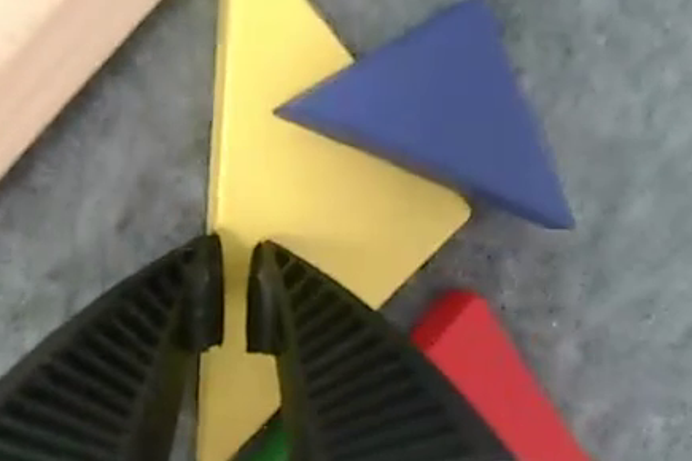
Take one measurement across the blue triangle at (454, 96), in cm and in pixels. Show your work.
True size ≈ 3.5 cm
Edges: (422, 174), (491, 10)
Size in the image = √((491 - 422)² + (174 - 10)²) = 178 px
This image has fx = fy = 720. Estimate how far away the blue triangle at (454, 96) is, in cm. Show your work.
Distance from the camera = focal length × true size / size in the image = 720 × 3.5 / 178 = 14.2 cm
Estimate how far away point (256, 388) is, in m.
0.141
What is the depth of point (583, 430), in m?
0.174
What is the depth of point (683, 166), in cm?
17.0
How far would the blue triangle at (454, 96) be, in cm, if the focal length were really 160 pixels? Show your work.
Distance from the camera = focal length × true size / size in the image = 160 × 3.5 / 178 = 3.1 cm
